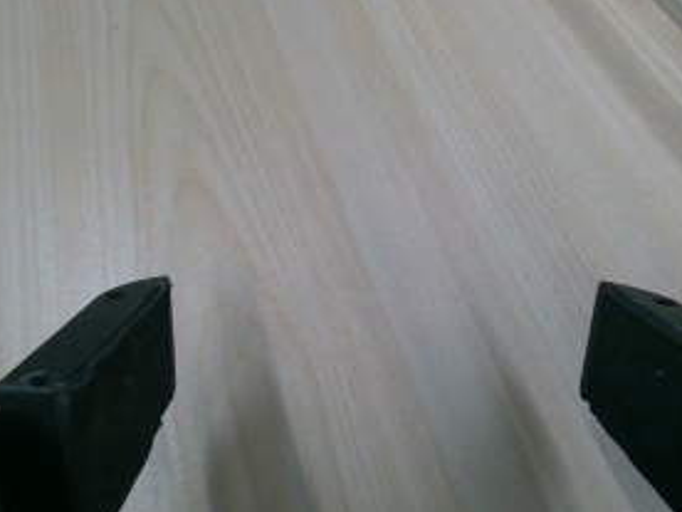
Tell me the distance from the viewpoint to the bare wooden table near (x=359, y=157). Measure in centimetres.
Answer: About 14.7 centimetres.
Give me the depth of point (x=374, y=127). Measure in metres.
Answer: About 0.151 metres.
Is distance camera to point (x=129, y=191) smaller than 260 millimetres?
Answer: Yes.
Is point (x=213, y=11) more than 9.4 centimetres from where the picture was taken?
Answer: Yes.
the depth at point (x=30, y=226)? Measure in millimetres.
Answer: About 137 millimetres.
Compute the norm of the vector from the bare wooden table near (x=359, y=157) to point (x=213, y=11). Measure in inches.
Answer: About 3.0 inches.
